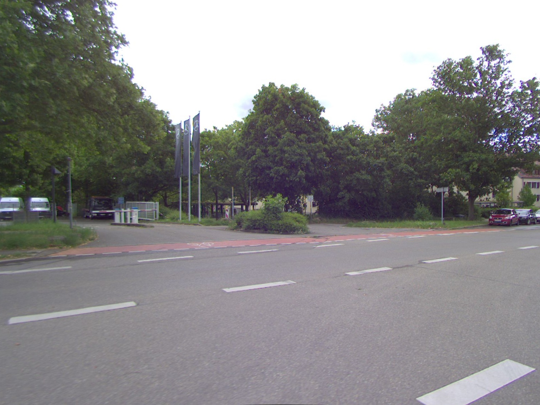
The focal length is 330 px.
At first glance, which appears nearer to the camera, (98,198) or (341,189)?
(341,189)

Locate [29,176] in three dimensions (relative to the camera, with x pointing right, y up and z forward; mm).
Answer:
(-16894, 1764, 24155)

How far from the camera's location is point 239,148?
99.4ft

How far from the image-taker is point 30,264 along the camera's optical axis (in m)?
8.30

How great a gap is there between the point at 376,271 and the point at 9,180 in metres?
26.8

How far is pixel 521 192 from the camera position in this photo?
203 ft

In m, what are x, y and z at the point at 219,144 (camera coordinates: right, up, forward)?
(-6.36, 7.01, 42.63)

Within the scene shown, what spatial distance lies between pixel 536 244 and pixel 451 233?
4470 mm

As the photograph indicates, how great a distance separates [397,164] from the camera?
32.8 m

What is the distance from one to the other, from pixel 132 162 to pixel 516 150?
4053 centimetres

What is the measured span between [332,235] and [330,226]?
6.38 meters

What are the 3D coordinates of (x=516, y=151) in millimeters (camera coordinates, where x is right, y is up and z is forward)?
(21533, 4272, 28175)

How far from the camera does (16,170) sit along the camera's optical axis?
2407 cm

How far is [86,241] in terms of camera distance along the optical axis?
12.8m

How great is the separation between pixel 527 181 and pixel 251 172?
74831mm

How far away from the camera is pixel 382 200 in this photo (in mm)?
33573

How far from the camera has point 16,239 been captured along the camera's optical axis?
11.0 metres

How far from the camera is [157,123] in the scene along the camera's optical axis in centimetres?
1592

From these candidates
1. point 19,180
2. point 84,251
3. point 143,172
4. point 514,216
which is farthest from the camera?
point 143,172

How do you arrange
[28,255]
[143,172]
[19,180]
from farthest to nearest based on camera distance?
[143,172] → [19,180] → [28,255]

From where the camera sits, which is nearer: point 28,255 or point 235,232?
point 28,255

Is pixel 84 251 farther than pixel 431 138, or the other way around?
pixel 431 138

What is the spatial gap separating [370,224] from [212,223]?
11632mm
